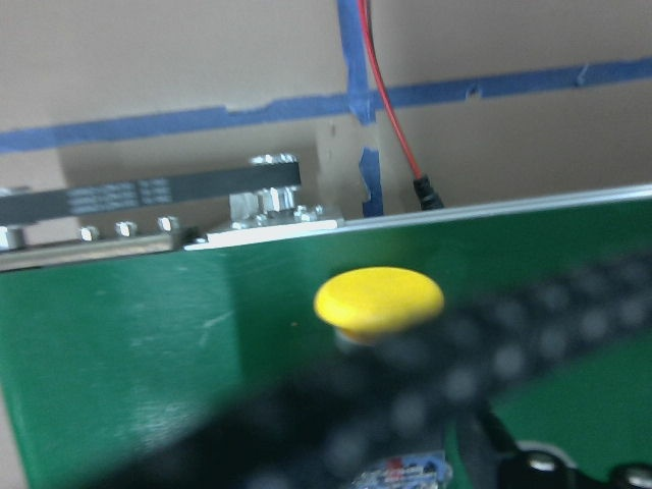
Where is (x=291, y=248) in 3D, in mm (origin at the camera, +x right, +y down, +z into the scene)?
(-13, 1, 162)

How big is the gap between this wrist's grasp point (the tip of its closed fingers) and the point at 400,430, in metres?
0.041

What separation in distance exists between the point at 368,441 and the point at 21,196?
0.140m

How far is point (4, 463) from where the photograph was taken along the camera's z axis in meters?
0.252

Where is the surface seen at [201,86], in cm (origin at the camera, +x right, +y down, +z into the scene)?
(-5.9, -7.4, 21.9)

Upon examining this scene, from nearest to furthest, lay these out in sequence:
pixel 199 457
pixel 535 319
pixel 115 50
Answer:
1. pixel 199 457
2. pixel 535 319
3. pixel 115 50

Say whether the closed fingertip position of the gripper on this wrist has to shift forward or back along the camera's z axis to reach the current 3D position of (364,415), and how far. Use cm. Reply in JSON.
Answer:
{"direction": "back", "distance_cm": 4.2}

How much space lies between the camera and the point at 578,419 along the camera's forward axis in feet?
0.586

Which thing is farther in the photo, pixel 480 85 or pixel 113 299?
pixel 480 85

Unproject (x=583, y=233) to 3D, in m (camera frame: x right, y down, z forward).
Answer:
(0.089, -0.004, 0.165)

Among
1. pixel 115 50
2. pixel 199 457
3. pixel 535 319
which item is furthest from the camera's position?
pixel 115 50

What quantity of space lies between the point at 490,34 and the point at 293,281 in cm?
15.1

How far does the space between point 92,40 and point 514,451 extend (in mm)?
232

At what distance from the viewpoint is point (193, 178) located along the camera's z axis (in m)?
0.178

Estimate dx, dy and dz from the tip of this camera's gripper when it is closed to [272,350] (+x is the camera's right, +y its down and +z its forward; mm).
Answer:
(-33, -20, 10)

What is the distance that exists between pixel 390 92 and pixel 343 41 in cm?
3.1

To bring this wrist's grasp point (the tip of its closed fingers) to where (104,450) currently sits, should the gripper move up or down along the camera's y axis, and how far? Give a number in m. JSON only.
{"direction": "down", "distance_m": 0.019}

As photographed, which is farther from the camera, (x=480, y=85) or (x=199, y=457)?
(x=480, y=85)

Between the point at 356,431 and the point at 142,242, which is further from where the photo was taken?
the point at 142,242

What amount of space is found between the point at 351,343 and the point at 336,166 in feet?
0.326

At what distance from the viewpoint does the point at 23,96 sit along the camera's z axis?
0.218 meters

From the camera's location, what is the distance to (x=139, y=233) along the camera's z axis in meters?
0.167

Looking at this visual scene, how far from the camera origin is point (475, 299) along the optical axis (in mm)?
168

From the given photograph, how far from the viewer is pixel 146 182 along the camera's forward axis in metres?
0.174

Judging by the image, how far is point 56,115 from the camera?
0.721 ft

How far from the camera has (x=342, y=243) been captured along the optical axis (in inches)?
6.39

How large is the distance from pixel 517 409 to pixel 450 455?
31 mm
